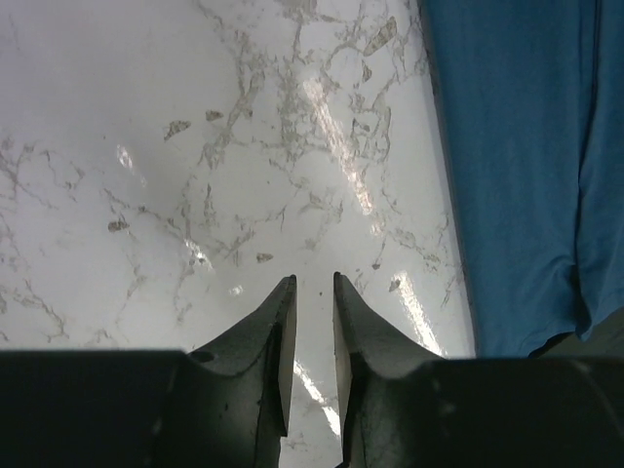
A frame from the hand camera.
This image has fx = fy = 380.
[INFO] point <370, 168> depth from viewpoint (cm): 24.6
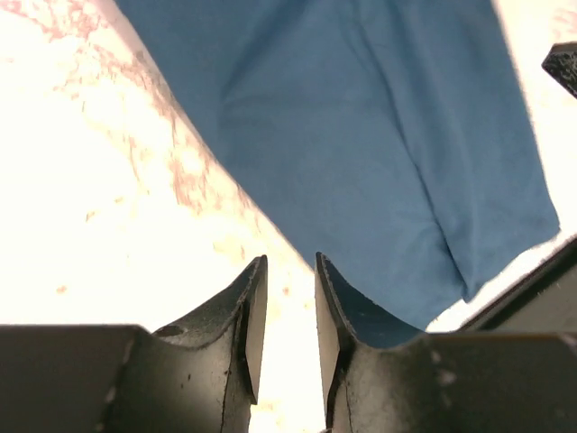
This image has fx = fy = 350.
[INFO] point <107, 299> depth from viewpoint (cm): 26.4
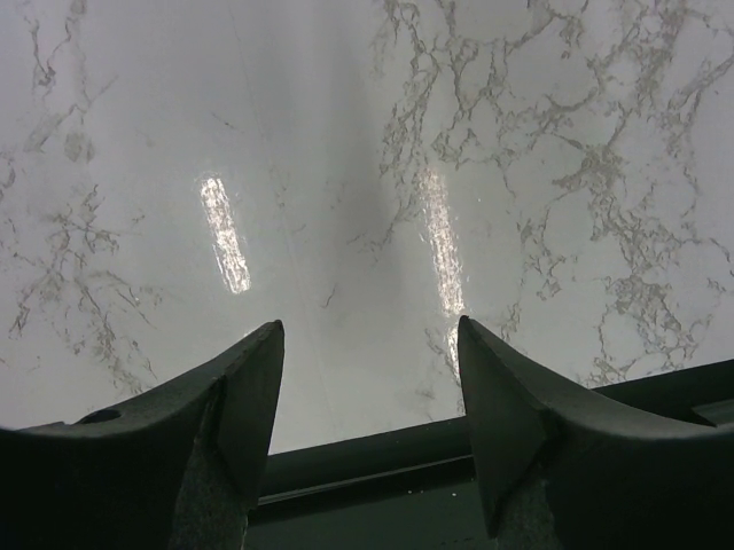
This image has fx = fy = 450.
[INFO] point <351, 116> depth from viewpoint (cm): 19.8
